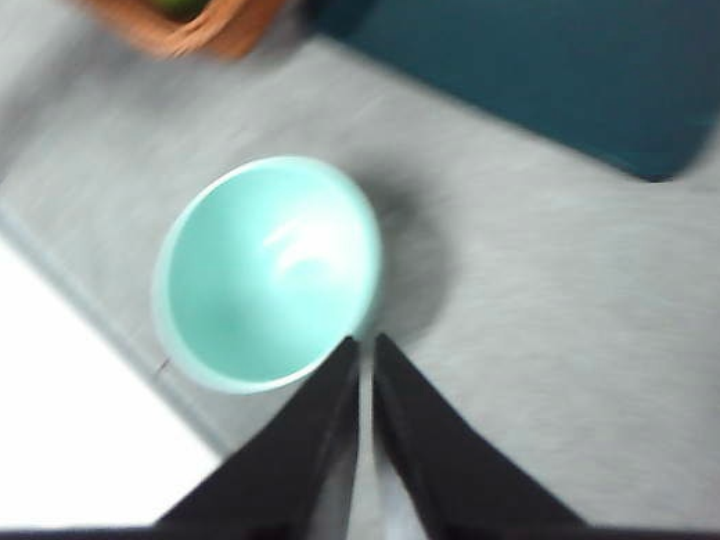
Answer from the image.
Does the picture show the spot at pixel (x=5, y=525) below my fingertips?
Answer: yes
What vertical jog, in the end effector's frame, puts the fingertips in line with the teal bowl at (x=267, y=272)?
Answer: down: 0.099 m
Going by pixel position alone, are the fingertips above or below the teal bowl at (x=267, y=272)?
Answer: below
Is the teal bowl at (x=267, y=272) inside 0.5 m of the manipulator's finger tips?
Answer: yes
